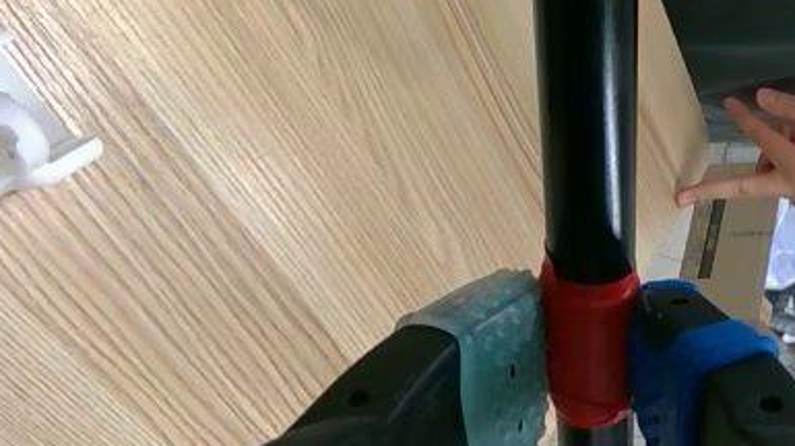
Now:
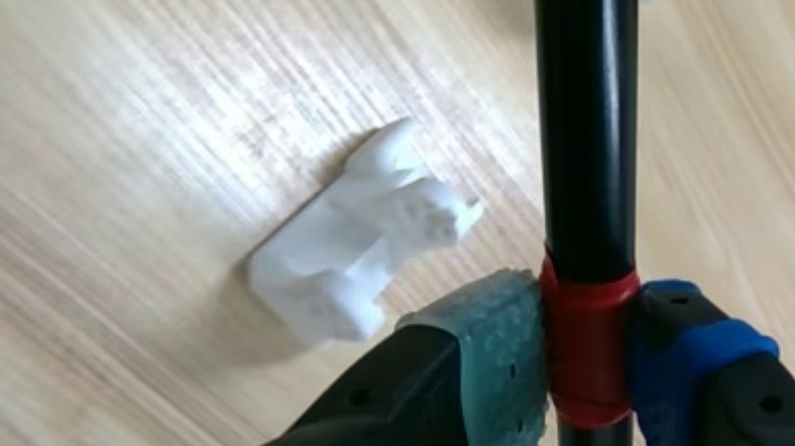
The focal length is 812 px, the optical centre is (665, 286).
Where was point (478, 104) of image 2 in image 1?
[126, 37]
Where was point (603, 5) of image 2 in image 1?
moved
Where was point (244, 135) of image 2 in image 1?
out of view
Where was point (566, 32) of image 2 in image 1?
moved
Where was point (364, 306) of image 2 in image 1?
out of view
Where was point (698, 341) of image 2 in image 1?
on the gripper
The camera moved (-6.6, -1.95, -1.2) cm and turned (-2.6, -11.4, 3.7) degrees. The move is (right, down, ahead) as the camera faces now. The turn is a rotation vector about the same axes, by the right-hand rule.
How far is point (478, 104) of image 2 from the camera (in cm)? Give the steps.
Same point in image 1: (126, 37)
Lens distortion: too large to triangulate
Depth ≈ 34.1 cm
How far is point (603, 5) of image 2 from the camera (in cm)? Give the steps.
Same point in image 1: it moved, so can't triangulate
Depth ≈ 9.6 cm
